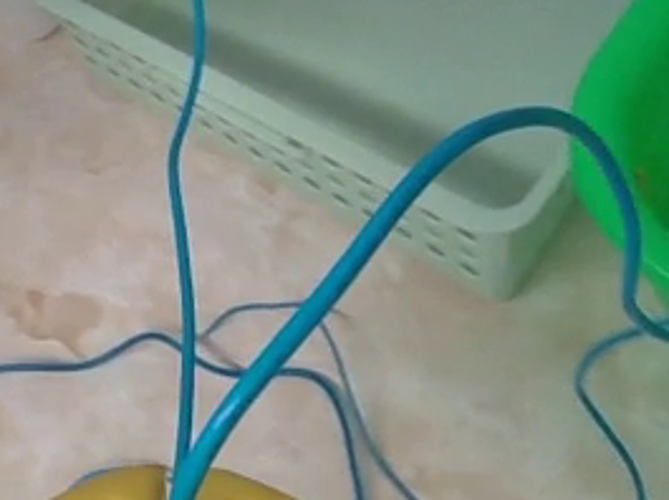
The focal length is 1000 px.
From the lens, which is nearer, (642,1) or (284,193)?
(642,1)

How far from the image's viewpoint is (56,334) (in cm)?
42.4

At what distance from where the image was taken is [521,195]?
0.43 metres

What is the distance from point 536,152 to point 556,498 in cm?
14.4

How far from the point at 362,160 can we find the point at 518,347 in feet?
0.34

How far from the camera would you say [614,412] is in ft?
1.27

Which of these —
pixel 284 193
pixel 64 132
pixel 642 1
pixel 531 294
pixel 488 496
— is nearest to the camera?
pixel 642 1

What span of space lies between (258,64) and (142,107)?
0.200 ft

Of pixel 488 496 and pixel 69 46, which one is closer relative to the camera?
pixel 488 496

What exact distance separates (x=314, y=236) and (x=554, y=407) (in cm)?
11.7

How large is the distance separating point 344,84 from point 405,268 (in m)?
0.10

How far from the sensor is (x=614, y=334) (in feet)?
1.32

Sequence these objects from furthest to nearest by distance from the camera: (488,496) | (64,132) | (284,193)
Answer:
(64,132) > (284,193) > (488,496)

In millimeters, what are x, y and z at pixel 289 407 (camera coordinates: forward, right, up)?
(399, -19, -61)

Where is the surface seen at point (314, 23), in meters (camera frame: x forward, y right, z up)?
(0.490, -0.010, 0.112)

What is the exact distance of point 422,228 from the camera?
1.262 ft

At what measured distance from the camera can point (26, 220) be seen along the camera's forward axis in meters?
0.45

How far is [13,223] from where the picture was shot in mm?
455

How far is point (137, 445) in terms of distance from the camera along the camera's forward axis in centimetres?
39.8

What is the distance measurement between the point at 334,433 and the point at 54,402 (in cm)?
11.7

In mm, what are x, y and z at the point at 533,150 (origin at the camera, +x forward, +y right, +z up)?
(440, 83, 43)

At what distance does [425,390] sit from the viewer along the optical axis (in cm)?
39.8
